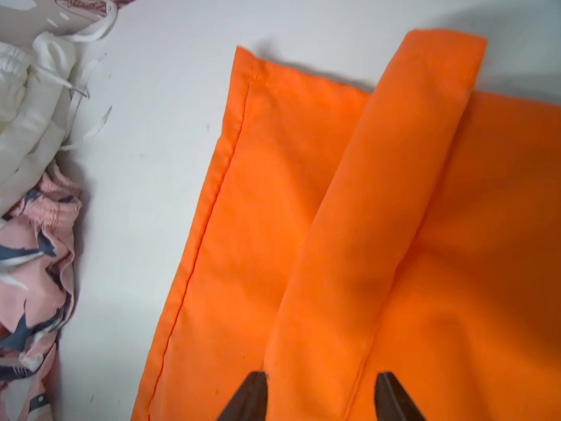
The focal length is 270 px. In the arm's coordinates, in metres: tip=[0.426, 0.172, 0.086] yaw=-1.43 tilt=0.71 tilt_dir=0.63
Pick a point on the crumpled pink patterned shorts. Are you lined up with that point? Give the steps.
Crumpled pink patterned shorts: pixel (21, 278)
Going straight down, the gripper lands at: (355, 350)
Gap right in the picture ≈ -0.327 m
Gap up in the picture ≈ 0.032 m
Picture right, in the arm's axes = (cos(yaw), sin(yaw)) = (cos(-1.43), sin(-1.43)) = (0.140, -0.990)
Picture up, in the arm's axes = (-sin(yaw), cos(yaw)) = (0.990, 0.140)
Move = gap right · picture right + gap up · picture up = -0.327 · (0.140, -0.990) + 0.032 · (0.990, 0.140) = (-0.014, 0.328) m
Goal = tip + move = (0.426, 0.172) + (-0.014, 0.328) = (0.412, 0.500) m
Distance to move = √((-0.014)² + 0.328²) = 0.328 m
Lined up (within 0.02 m)? 0.328 ≥ 0.02, so no
